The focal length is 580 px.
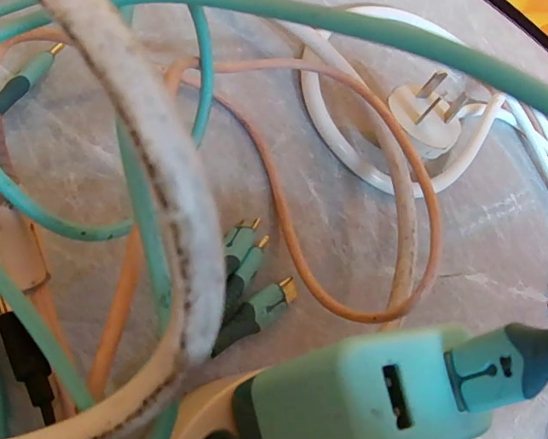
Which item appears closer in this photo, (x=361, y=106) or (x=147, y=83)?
(x=147, y=83)

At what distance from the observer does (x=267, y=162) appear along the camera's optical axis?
201 mm

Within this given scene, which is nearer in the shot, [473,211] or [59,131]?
[59,131]

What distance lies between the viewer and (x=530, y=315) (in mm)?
280

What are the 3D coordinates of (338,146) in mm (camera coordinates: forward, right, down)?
(223, 25, -29)

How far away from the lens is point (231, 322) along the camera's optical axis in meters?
0.166

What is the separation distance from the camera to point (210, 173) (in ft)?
0.616

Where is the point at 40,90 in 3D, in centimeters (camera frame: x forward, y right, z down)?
(16.1, -7.1, -4.2)

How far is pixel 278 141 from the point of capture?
21.1 centimetres

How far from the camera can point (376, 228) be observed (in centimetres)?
22.6

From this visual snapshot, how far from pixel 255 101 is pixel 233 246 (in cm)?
6.5

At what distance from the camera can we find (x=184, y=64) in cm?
19.2

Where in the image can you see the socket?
(192, 412)

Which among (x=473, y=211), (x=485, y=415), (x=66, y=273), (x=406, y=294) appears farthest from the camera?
(x=473, y=211)

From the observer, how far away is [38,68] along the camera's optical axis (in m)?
0.152

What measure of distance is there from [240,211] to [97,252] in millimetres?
52

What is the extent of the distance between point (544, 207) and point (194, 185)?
31.3 centimetres

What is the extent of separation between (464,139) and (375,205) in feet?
0.288
